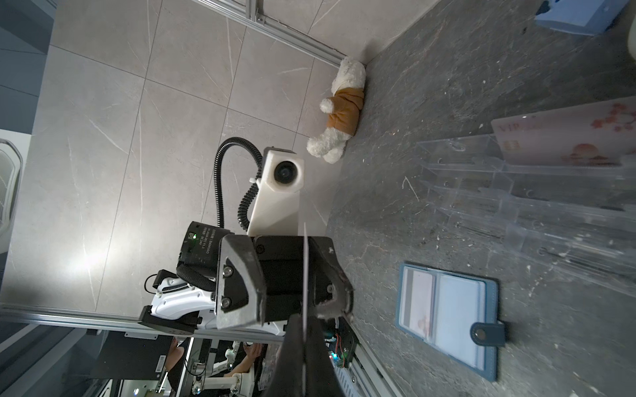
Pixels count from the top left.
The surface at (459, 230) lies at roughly 13.0 inches from the camera.
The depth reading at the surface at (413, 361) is 13.9 inches.
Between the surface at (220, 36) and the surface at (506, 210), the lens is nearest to the surface at (506, 210).
